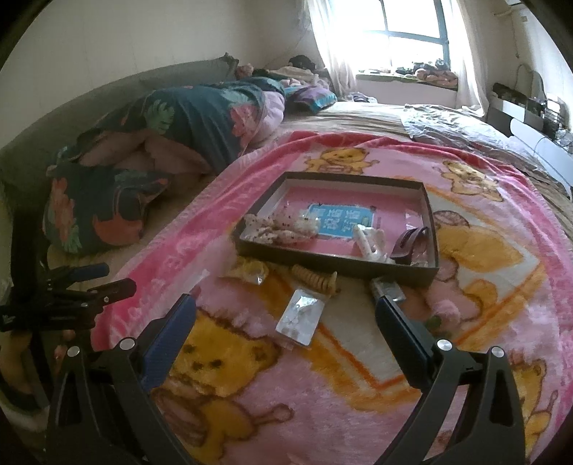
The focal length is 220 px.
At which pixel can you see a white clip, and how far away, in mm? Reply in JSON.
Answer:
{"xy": [371, 246], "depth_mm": 281}

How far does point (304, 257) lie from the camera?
28.6cm

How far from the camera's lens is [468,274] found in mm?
237

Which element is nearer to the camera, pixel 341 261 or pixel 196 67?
pixel 341 261

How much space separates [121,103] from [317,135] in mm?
1164

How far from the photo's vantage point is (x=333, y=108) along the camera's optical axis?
1276mm

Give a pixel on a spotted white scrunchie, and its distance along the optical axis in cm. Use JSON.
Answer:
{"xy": [280, 228], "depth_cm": 35.6}

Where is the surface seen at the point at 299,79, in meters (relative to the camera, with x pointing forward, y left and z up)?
(1.854, -0.131, 1.544)

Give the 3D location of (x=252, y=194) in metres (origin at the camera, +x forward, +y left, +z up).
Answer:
(0.506, 0.078, 0.089)

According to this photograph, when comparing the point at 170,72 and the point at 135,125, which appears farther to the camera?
the point at 170,72

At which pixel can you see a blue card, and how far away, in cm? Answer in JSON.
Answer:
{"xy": [342, 223], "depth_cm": 36.5}

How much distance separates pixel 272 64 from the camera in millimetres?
2222

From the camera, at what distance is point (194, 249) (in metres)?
0.38

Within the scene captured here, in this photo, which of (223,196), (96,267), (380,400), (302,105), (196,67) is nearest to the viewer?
(380,400)

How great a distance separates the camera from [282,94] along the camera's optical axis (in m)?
1.07

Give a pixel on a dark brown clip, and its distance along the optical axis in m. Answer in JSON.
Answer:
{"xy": [411, 242], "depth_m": 0.270}

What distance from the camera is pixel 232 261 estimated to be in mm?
330

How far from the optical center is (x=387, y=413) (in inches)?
5.39

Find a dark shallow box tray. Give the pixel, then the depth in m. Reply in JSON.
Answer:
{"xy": [335, 259], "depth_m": 0.268}

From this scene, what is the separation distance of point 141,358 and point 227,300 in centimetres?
22.4

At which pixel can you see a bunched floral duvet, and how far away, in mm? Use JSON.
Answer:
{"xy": [171, 125], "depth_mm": 450}

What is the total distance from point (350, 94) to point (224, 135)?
7.257 ft

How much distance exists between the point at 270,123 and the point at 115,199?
63.4 cm
